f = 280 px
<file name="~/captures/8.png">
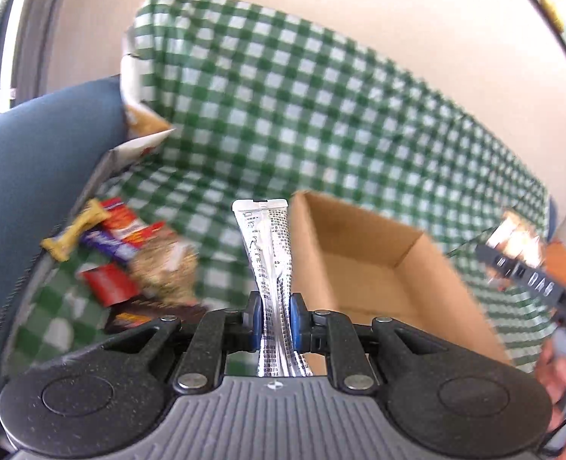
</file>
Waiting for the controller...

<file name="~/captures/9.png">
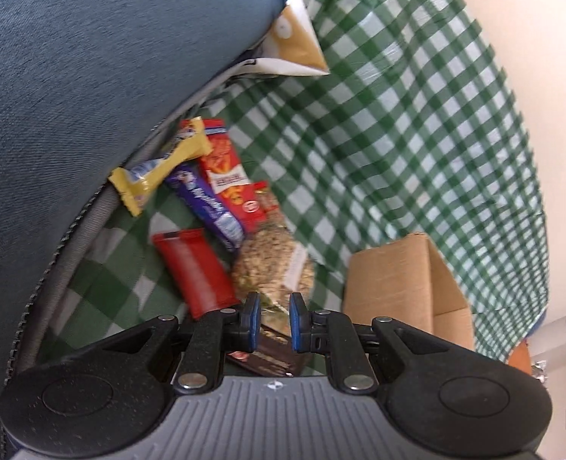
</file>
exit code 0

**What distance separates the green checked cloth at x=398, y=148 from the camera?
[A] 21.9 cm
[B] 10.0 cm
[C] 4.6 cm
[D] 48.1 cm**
D

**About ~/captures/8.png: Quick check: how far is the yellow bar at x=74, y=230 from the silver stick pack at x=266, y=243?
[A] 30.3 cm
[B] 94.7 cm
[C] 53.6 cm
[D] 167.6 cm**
A

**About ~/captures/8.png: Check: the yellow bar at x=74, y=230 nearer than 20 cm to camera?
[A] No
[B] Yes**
A

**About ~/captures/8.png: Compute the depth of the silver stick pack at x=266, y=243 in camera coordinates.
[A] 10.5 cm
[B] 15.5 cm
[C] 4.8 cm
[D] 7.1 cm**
B

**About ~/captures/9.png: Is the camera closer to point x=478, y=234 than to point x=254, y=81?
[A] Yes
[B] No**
B

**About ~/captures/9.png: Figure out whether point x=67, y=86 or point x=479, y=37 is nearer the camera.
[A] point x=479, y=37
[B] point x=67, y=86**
B

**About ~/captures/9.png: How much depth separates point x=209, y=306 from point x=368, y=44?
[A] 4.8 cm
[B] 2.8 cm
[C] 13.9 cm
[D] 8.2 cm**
C

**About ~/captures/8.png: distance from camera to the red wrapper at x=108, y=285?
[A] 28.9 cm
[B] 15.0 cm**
A

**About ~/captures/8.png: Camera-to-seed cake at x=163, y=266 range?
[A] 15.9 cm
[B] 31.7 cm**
B

